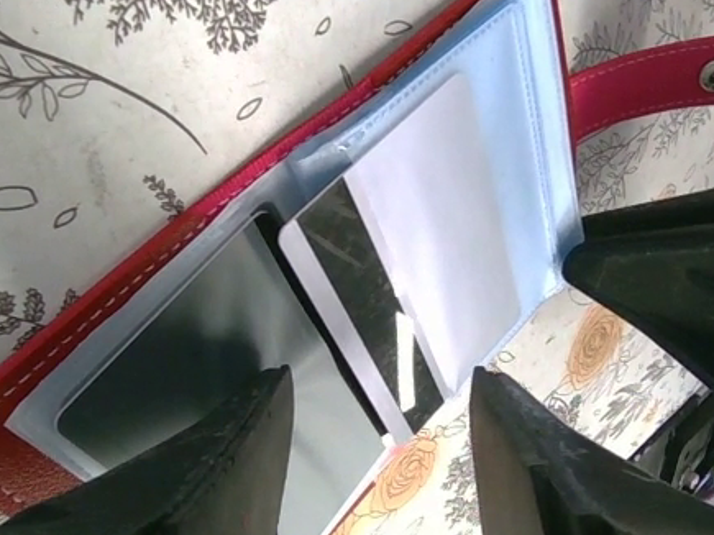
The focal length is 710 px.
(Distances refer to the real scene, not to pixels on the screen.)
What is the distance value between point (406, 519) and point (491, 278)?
0.09m

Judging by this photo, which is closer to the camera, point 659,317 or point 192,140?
point 192,140

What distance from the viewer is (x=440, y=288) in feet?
0.57

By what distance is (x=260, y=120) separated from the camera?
133 millimetres

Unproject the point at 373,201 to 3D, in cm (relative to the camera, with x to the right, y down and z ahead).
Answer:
(0.4, -1.4, 14.8)

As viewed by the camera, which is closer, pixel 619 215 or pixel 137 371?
pixel 137 371

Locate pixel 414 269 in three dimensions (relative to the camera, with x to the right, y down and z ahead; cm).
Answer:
(1.4, 0.1, 16.5)

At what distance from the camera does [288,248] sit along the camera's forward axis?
0.14 m

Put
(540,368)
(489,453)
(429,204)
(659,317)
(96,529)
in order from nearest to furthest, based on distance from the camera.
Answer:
(96,529)
(489,453)
(429,204)
(659,317)
(540,368)

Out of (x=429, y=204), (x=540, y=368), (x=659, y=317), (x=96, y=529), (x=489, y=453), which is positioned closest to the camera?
(x=96, y=529)

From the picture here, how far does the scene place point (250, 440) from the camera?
0.10 meters

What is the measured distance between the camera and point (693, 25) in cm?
23.0

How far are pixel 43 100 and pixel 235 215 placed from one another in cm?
3.8

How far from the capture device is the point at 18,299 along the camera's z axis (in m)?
0.12

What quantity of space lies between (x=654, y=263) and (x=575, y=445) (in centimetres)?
10.9

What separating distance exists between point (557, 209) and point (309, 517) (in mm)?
106

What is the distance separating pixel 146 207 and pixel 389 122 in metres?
0.05

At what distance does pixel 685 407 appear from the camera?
39.1cm

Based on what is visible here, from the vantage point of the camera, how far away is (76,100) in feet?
0.36

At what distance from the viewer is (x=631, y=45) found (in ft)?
0.69

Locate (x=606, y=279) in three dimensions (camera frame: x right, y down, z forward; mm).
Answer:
(71, 4, 198)

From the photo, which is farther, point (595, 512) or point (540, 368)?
point (540, 368)
